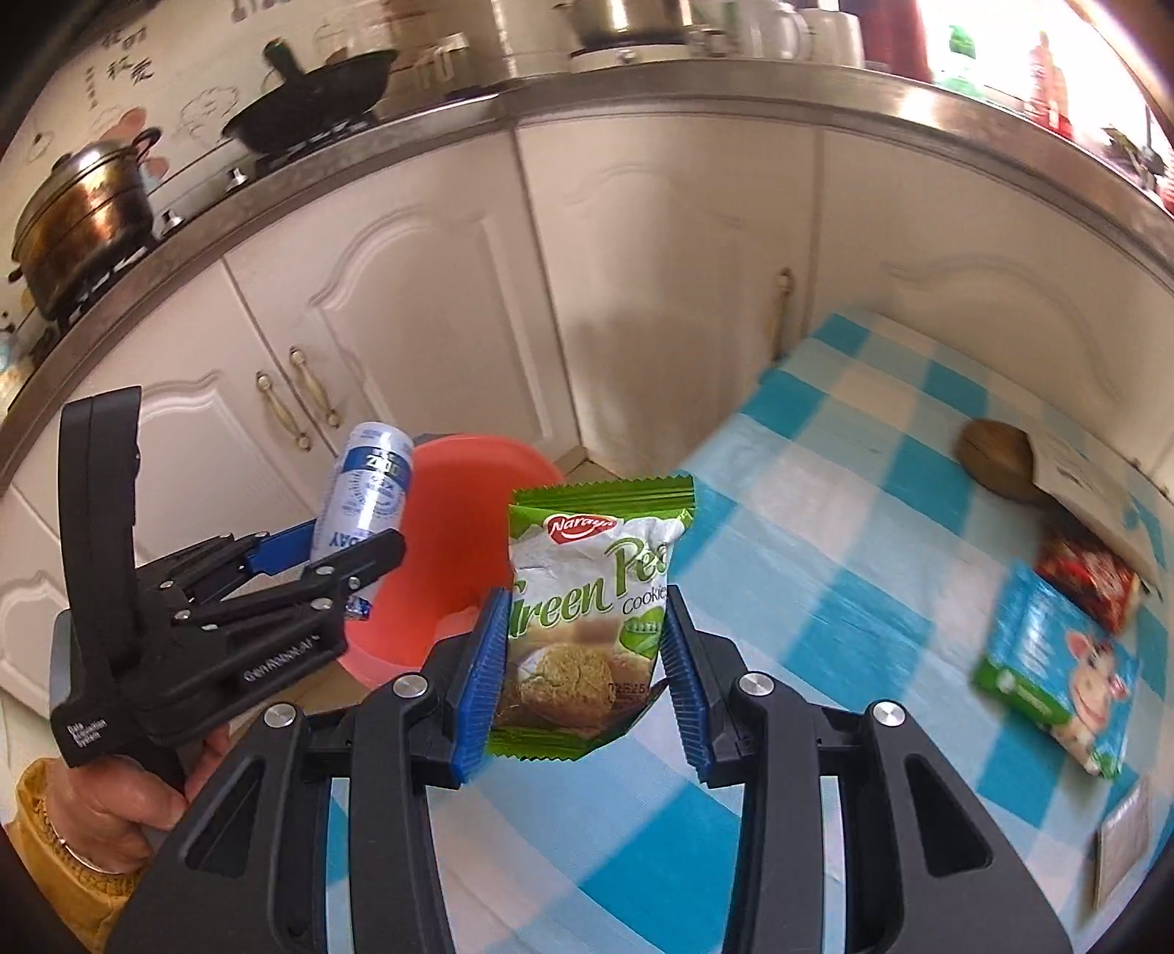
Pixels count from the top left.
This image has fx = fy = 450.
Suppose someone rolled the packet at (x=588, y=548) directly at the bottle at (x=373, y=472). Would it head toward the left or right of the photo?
left
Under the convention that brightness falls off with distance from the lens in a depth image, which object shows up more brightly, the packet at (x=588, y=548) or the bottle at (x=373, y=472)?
the packet
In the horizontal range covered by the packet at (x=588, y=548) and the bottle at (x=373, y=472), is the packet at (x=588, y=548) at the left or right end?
right
